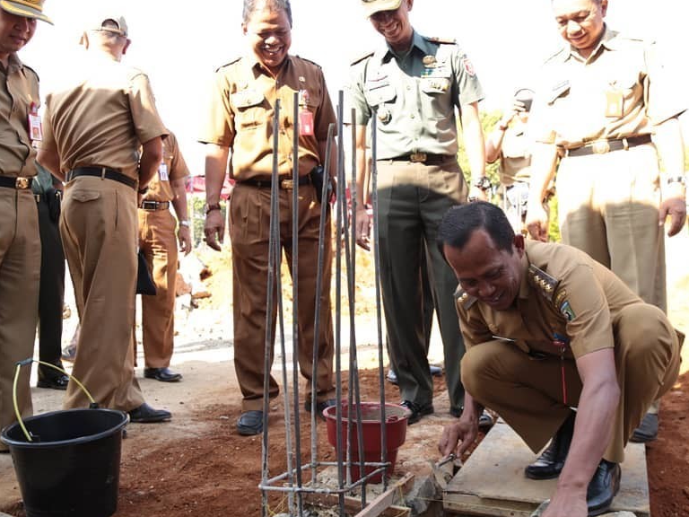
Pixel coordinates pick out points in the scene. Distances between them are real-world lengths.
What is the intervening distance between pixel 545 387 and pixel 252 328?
5.24ft

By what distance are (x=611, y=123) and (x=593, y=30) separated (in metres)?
0.44

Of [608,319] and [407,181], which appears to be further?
[407,181]

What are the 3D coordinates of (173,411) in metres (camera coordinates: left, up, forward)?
(0.96, -0.86, 4.13)

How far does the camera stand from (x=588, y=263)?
2.32m

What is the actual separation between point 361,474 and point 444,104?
1.96 meters

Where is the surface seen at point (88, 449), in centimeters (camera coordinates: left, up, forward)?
(83, -62, 238)

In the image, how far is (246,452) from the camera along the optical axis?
3225mm

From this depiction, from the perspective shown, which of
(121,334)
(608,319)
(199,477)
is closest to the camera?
(608,319)

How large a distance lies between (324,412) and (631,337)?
43.1 inches

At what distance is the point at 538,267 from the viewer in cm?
223

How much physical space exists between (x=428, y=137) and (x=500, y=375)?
1.41 m

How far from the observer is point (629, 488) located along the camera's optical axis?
2.41 m

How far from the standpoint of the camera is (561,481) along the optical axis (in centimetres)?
186

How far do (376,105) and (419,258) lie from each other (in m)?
0.80

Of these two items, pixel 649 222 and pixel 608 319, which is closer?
pixel 608 319

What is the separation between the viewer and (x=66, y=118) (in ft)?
11.2

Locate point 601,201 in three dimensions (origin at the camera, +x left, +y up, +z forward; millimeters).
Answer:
(-1197, 265, 3282)

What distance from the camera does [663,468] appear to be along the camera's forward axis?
2.89 m

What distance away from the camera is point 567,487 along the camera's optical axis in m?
1.83

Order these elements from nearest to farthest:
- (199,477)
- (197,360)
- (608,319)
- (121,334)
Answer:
(608,319)
(199,477)
(121,334)
(197,360)

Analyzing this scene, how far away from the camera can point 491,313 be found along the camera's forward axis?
245 centimetres

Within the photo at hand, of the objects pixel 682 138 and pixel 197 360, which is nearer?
pixel 682 138
